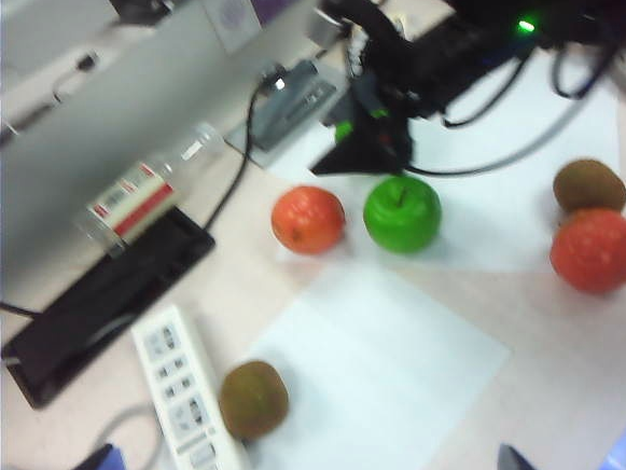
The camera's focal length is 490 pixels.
Operator: If the image's left-right axis were kept as is, which side of the kiwi would the apple be on: right or left?
[a] left
[b] right
Robot: [b] right
Operator: If the kiwi were moved halfway toward the orange @ 598,249, would it then be left of the orange @ 598,249 in the camera's view?
[a] no
[b] yes
Robot: [b] yes
Operator: If this photo were printed on clear film and viewed from the back, would the apple be on the right or left of the orange @ 598,249?
[a] left
[b] right
Robot: [b] right
